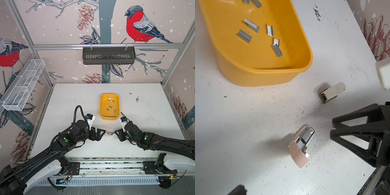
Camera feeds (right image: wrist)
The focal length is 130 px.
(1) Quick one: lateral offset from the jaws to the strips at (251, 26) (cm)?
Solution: left 11.3
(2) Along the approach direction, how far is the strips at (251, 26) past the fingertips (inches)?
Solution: 10.1
